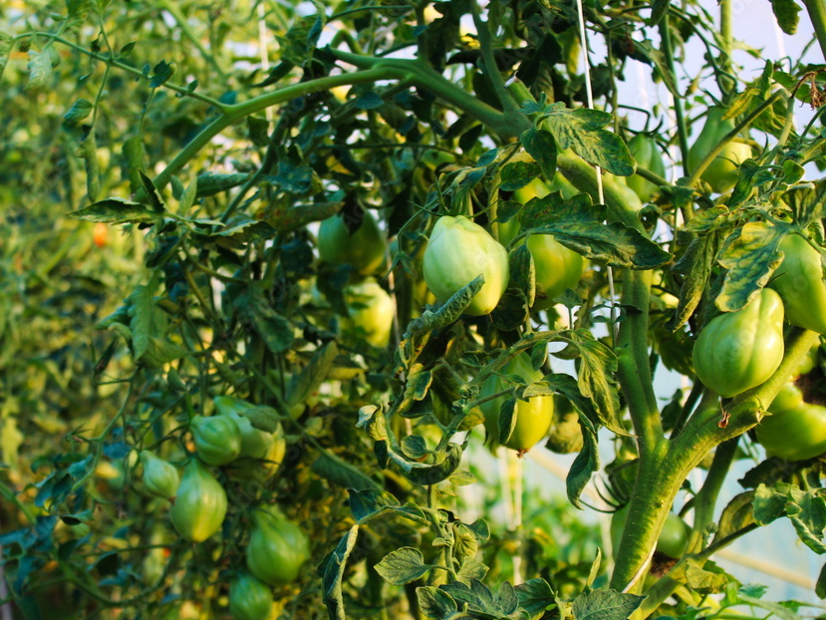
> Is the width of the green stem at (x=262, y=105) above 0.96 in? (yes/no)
no
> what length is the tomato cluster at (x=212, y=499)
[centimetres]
about 18.0 cm
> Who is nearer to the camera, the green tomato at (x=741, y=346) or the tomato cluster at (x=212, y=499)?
the green tomato
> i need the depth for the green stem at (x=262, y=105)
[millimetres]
about 1022 mm
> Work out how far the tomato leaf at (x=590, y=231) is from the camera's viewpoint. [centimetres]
about 85.6 cm
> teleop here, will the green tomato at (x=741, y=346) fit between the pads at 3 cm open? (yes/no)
no
